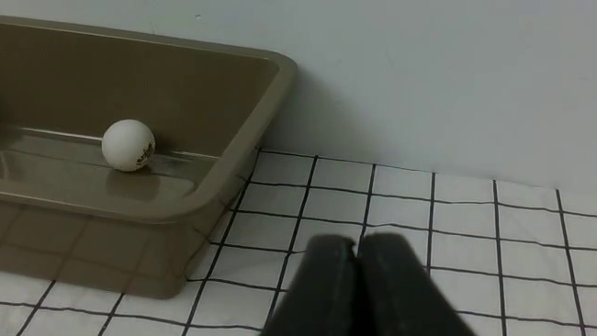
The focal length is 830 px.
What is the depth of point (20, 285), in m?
0.541
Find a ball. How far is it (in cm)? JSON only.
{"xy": [126, 145], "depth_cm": 65.6}
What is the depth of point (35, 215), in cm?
49.8
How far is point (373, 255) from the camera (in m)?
0.107
